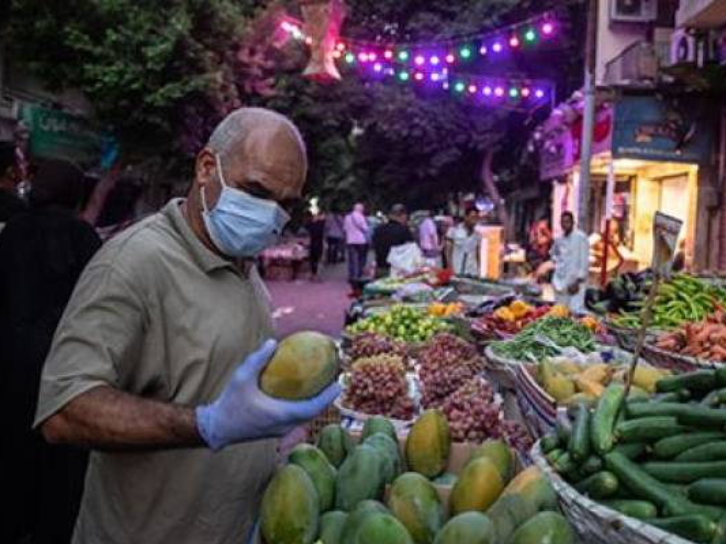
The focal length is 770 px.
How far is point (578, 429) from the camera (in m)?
2.492
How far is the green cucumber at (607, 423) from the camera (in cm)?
253.7
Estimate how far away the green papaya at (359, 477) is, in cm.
226.8
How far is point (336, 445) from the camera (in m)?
2.600
